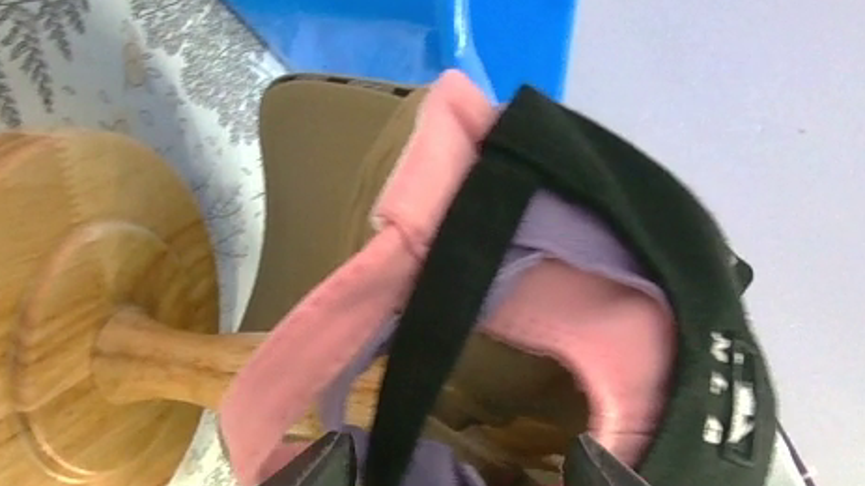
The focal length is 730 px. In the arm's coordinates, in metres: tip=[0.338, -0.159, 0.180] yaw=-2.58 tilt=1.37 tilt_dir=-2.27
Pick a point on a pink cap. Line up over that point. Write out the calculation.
Pink cap: pixel (339, 343)
Where the gripper would land: left of the picture
Offset right in the picture ≈ 0.021 m
Offset up in the picture ≈ 0.007 m
Picture right, in the arm's axes = (cos(yaw), sin(yaw)) = (cos(-2.58), sin(-2.58)) = (-0.846, -0.533)
Picture up, in the arm's axes = (-sin(yaw), cos(yaw)) = (0.533, -0.846)
Move = offset right × picture right + offset up × picture up = 0.021 × (-0.846, -0.533) + 0.007 × (0.533, -0.846) = (-0.014, -0.017) m
Goal = tip + move = (0.338, -0.159) + (-0.014, -0.017) = (0.324, -0.176) m
Length of the move = √((-0.014)² + (-0.017)²) = 0.022 m
Already lined up (within 0.02 m)? 0.022 ≥ 0.02, so no
